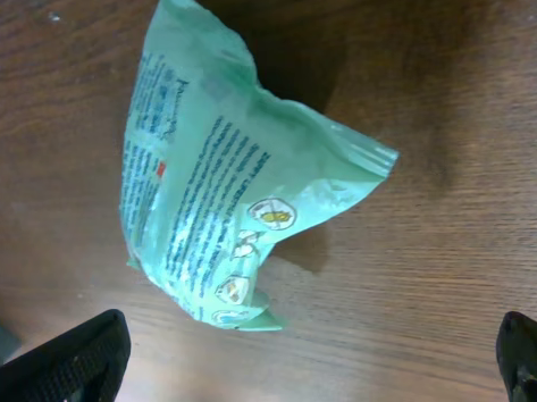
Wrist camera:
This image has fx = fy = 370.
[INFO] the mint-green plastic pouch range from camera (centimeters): 9.3
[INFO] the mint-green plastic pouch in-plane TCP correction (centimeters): 1.6 to the left and 3.9 up
